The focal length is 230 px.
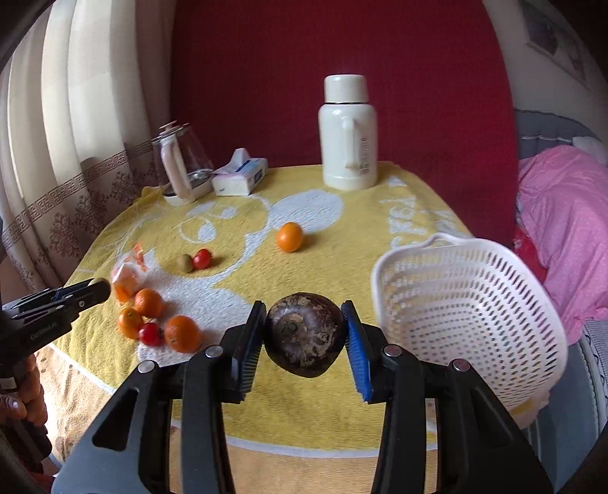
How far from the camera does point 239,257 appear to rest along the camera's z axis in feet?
1.100

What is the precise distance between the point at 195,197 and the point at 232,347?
52.3 centimetres

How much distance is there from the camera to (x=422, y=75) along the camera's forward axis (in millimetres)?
704

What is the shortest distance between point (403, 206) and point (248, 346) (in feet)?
1.304

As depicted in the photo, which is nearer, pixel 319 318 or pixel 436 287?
pixel 319 318

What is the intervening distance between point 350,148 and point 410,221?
17.9 centimetres

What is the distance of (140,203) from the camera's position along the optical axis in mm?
535

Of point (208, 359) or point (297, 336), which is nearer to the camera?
point (208, 359)

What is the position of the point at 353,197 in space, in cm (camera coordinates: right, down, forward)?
(10.2, -10.1, 43.5)

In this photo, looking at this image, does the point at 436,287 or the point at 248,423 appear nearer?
the point at 248,423

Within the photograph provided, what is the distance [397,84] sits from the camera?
2.472ft

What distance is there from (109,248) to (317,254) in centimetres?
47.3

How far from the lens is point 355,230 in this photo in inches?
14.02

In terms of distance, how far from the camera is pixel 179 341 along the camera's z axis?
19.5cm

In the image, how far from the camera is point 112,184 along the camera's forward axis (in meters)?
0.669

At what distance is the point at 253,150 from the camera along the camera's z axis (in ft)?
3.286

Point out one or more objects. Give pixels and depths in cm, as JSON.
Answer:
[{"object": "white perforated basket", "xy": [467, 304], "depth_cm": 20.9}, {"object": "cherry tomato", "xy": [150, 334], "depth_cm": 20.9}]

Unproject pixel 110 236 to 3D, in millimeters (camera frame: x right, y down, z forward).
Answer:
(-472, -31, 437)
